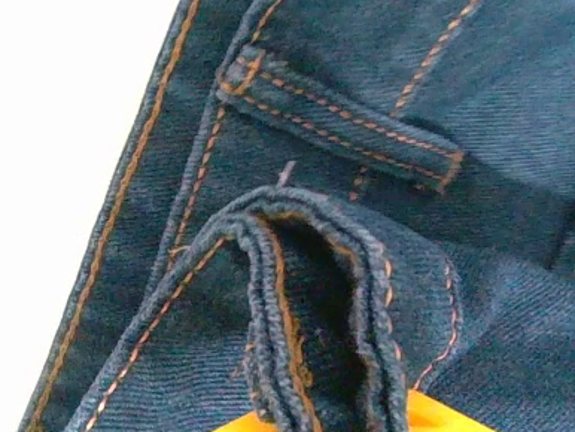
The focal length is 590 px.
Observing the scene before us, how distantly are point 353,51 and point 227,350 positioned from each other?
0.07 metres

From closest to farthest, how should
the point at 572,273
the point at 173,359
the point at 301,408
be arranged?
1. the point at 301,408
2. the point at 173,359
3. the point at 572,273

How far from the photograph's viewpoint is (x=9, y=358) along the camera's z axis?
141mm

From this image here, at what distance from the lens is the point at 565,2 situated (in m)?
0.14

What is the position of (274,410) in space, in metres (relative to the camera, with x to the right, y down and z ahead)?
(-0.001, 0.022, 0.068)

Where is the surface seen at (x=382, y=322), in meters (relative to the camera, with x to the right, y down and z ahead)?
(0.012, 0.013, 0.072)

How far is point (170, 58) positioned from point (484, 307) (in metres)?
0.08

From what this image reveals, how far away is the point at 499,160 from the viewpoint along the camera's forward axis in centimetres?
14.9

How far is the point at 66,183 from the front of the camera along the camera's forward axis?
0.439ft

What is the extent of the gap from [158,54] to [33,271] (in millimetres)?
56

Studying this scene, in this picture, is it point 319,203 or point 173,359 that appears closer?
point 319,203

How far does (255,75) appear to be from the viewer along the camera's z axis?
0.13 metres

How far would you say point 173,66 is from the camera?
13.0 centimetres

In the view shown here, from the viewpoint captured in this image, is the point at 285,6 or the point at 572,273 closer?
the point at 285,6

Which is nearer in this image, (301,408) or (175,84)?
(301,408)

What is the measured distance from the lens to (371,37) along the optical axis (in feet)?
0.43

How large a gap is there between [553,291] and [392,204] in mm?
43

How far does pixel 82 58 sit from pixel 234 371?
0.07 m

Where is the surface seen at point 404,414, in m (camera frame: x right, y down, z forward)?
(0.014, 0.023, 0.068)

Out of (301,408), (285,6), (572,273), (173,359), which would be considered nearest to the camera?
(301,408)

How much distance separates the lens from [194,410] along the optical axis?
103mm

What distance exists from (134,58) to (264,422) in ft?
0.28

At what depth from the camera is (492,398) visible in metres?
0.11
